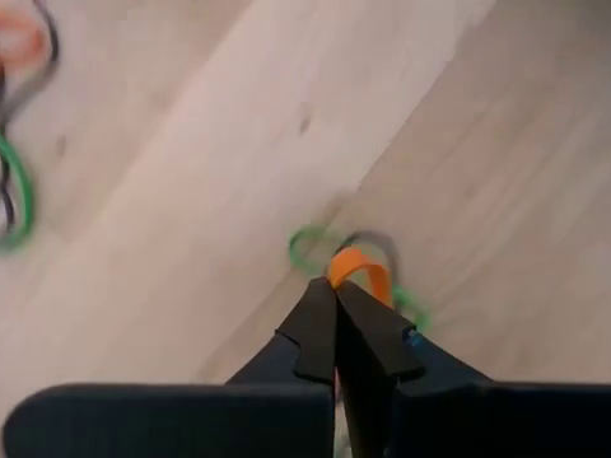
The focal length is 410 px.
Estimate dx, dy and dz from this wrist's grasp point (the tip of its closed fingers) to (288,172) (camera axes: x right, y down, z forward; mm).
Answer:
(-15, -47, 87)

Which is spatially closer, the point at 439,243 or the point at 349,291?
the point at 349,291

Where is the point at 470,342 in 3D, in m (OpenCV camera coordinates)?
(0.079, 0.055, 0.199)

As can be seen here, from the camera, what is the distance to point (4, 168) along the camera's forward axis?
19.4 cm

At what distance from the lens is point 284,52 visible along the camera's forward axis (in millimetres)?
197

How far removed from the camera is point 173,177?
0.196m

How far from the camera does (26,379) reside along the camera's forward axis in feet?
0.640

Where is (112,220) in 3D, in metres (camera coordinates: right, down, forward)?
(-0.093, -0.004, 0.196)

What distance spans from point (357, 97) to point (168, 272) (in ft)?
0.404

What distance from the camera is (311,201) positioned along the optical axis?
7.77 inches

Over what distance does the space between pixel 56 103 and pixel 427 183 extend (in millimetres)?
182

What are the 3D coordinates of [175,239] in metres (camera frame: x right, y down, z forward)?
(-0.063, 0.005, 0.196)

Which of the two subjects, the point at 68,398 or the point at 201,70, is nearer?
the point at 68,398

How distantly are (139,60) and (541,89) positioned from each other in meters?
0.193

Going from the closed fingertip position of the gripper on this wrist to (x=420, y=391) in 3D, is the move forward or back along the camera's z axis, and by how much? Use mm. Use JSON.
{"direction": "back", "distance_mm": 54}

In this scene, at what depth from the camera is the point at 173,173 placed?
0.196 meters

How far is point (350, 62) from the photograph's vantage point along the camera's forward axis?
0.647 ft

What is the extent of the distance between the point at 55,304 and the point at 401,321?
0.182 meters

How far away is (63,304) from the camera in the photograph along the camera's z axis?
195mm

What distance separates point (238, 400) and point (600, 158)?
22.6 centimetres

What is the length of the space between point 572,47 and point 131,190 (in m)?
0.221

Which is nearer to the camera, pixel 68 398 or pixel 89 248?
pixel 68 398

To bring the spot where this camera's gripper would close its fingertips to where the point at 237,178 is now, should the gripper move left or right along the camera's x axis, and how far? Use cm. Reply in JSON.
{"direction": "left", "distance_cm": 4.0}

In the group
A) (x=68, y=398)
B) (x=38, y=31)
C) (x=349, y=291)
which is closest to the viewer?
(x=68, y=398)

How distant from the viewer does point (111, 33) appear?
19.5cm

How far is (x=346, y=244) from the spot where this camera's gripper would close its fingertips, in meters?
0.090

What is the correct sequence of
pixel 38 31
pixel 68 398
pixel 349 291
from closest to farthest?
pixel 68 398
pixel 349 291
pixel 38 31
